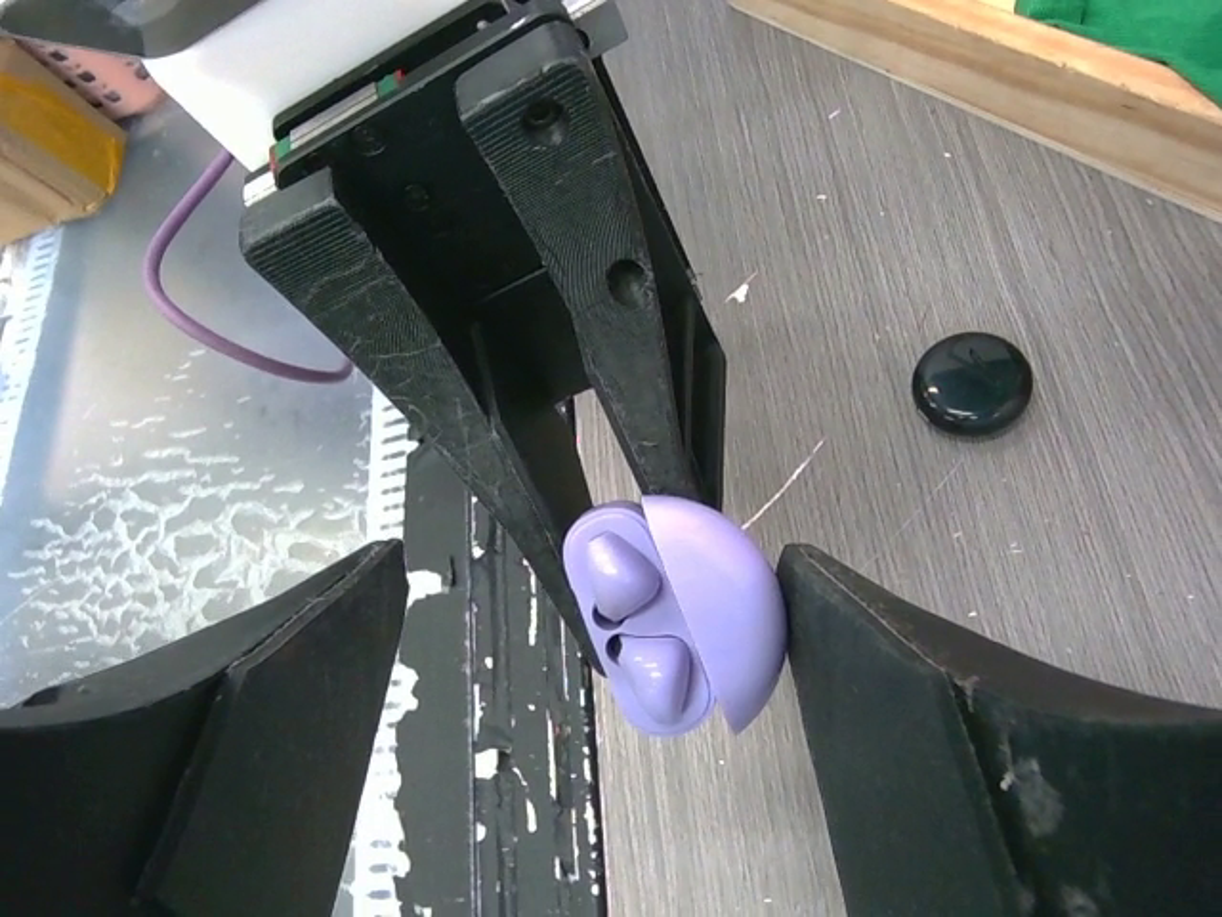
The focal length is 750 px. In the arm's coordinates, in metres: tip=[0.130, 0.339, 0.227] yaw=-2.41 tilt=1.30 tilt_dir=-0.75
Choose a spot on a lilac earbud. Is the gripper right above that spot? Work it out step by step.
Lilac earbud: pixel (680, 602)
Where the gripper would land: (589, 556)
Error right in the picture: about 0.020 m
Error up in the picture: about -0.012 m
Picture right, in the arm's axes = (cos(yaw), sin(yaw)) = (cos(-2.41), sin(-2.41)) = (-0.744, -0.668)
Picture up, in the arm's axes = (-sin(yaw), cos(yaw)) = (0.668, -0.744)
Move = error right * picture right + error up * picture up = 0.020 * (-0.744, -0.668) + (-0.012) * (0.668, -0.744) = (-0.023, -0.004) m
New position = tip + move = (0.130, 0.339) + (-0.023, -0.004) = (0.107, 0.335) m
Distance to move = sqrt((-0.023)^2 + (-0.004)^2) = 0.023 m
Lined up (within 0.02 m)? 0.023 >= 0.02, so no
